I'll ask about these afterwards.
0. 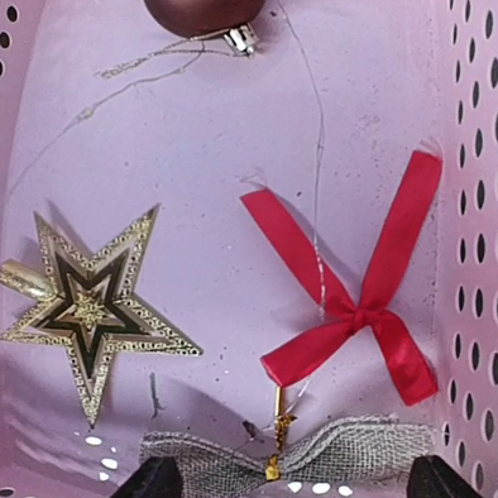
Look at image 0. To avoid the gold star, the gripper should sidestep right.
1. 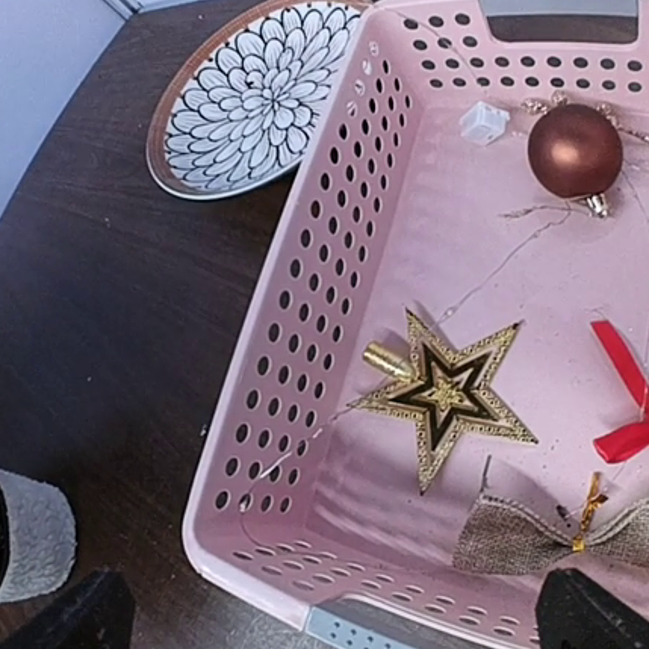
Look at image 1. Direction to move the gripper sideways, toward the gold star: right.
